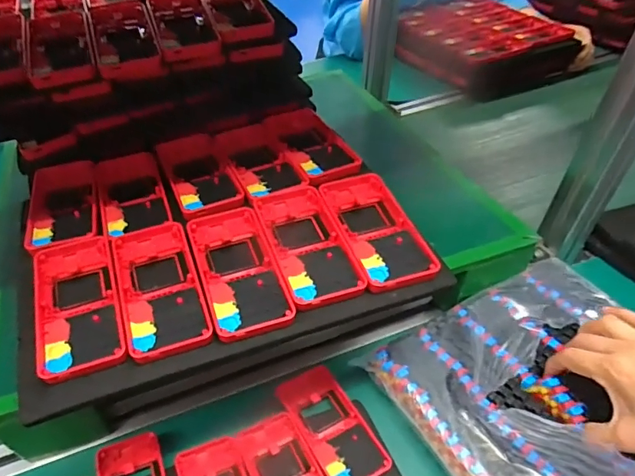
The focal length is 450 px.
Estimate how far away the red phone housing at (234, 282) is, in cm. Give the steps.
Opposite edges: (223, 211), (259, 334)
Physical size ≈ 10.6 cm
Size in pixels = √((259 - 223)² + (334 - 211)²) = 128 px
Depth = focal length × physical size / size in pixels = 450 × 10.6 / 128 = 37.3 cm
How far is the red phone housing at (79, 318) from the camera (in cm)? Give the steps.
Opposite edges: (78, 241), (77, 376)
Physical size ≈ 10.9 cm
Size in pixels = √((78 - 77)² + (376 - 241)²) = 135 px
Depth = focal length × physical size / size in pixels = 450 × 10.9 / 135 = 36.3 cm
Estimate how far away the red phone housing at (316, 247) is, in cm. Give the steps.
Opposite edges: (286, 189), (335, 302)
Physical size ≈ 10.7 cm
Size in pixels = √((335 - 286)² + (302 - 189)²) = 123 px
Depth = focal length × physical size / size in pixels = 450 × 10.7 / 123 = 39.1 cm
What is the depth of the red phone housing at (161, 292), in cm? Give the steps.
Opposite edges: (137, 231), (175, 354)
Physical size ≈ 10.5 cm
Size in pixels = √((175 - 137)² + (354 - 231)²) = 129 px
Depth = focal length × physical size / size in pixels = 450 × 10.5 / 129 = 36.6 cm
